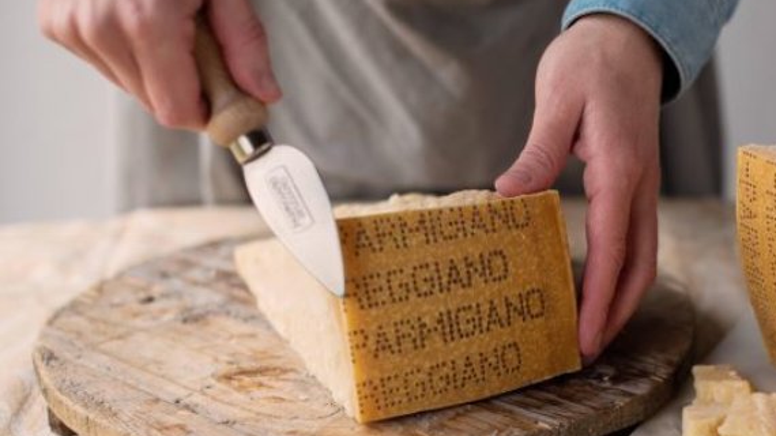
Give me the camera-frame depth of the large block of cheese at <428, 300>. around 1133 mm
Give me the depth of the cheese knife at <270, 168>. around 1137 mm
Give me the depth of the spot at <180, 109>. around 1176 mm
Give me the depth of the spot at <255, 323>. around 1330 mm
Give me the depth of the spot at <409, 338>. around 1133 mm
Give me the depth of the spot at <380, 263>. around 1115 mm
